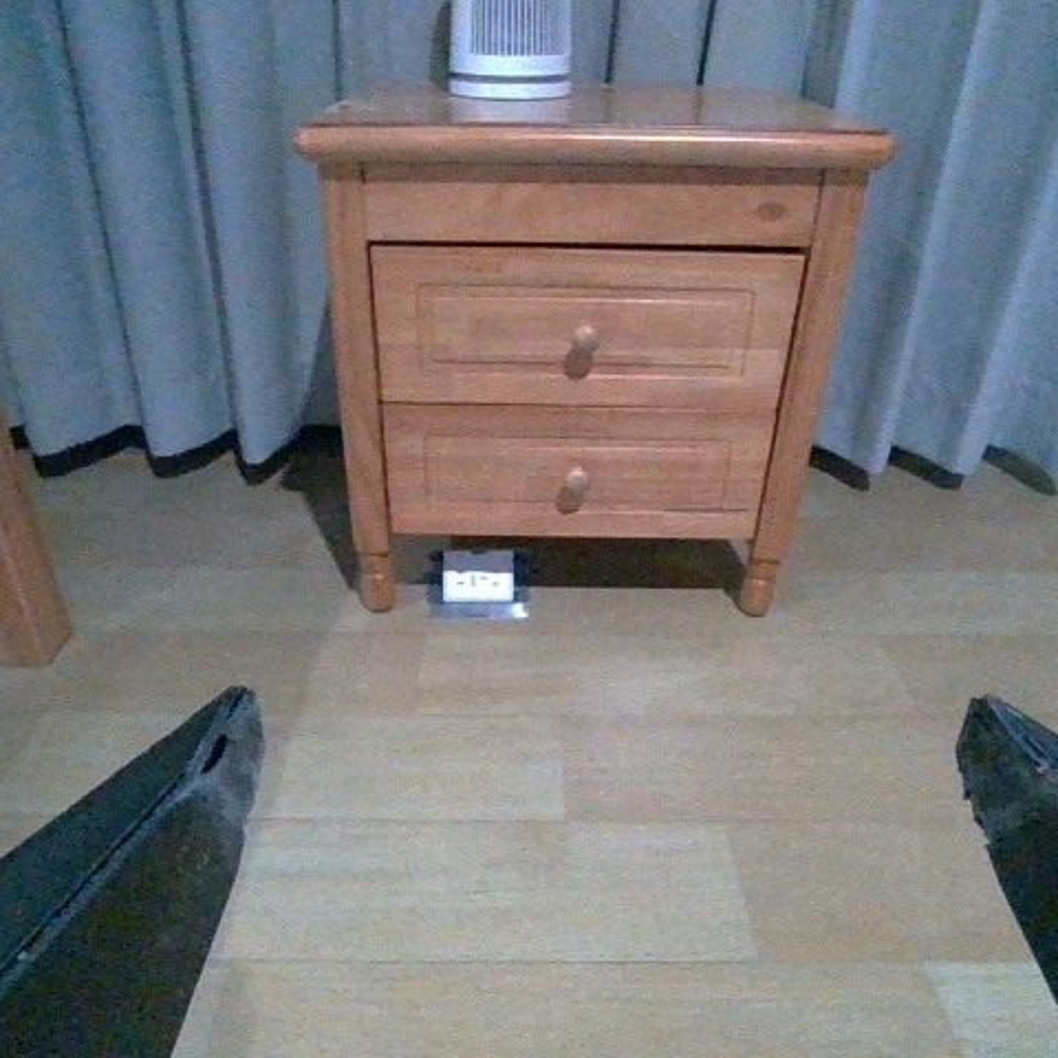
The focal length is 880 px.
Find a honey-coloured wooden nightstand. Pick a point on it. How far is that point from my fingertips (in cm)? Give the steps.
Where the fingertips would meet: at (605, 726), depth ~ 10.2 cm
Honey-coloured wooden nightstand: at (589, 285), depth ~ 75.3 cm
Ahead = object depth - fingertip depth = 75.3 - 10.2 = 65.1 cm
Right of the fingertips ~ 4.4 cm
Down from the fingertips ~ -24.1 cm
Distance = sqrt(ahead**2 + right**2 + down**2) = sqrt(65.1**2 + 4.4**2 + (-24.1)**2) = 69.6 cm
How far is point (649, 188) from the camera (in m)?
0.708
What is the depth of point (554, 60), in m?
0.776
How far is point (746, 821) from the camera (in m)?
0.734
